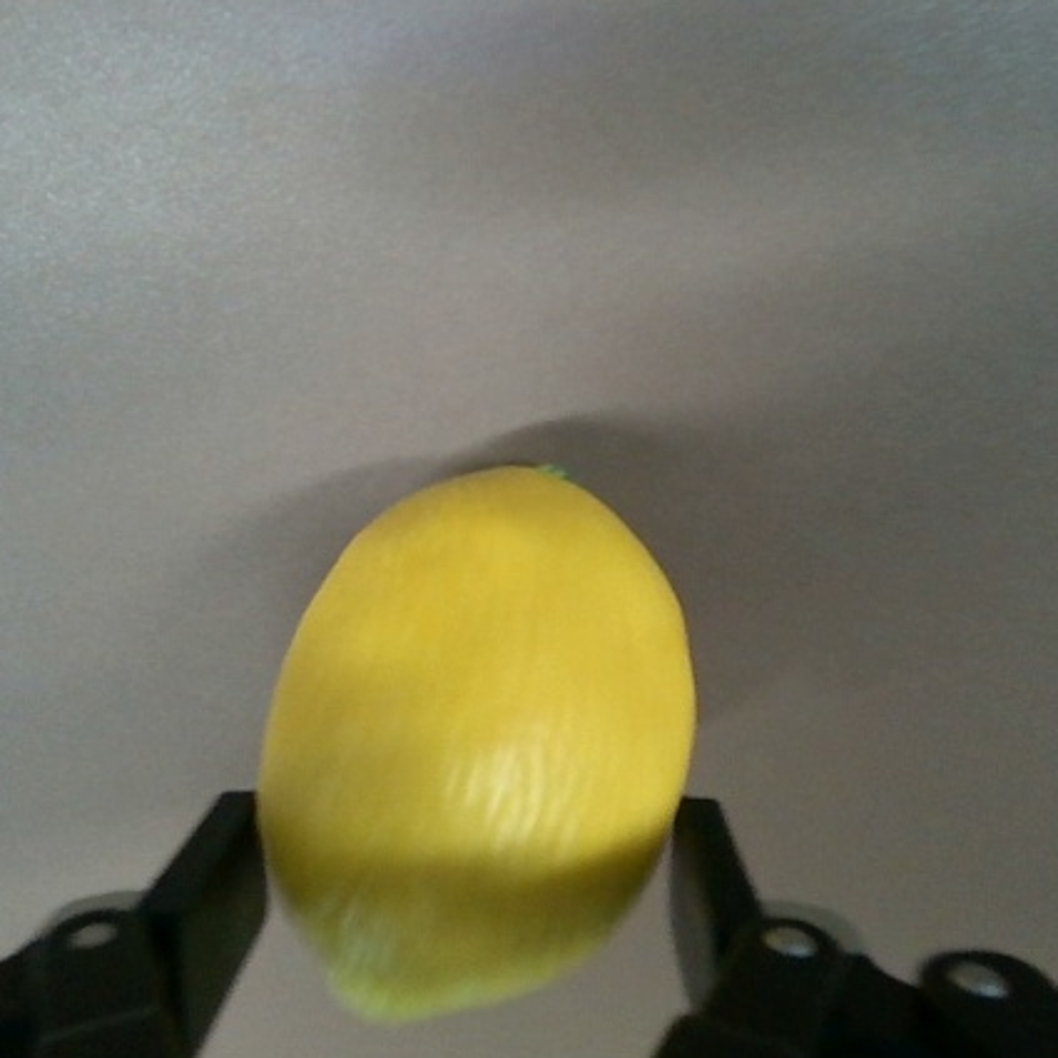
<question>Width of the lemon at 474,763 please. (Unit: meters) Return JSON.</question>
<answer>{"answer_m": 0.066}</answer>
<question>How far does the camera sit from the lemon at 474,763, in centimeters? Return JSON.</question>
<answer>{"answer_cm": 12.5}</answer>
